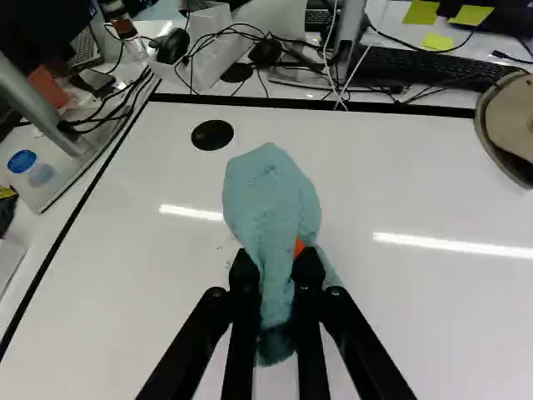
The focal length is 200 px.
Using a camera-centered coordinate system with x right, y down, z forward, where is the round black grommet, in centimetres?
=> (-12.3, -14.2, 39.8)
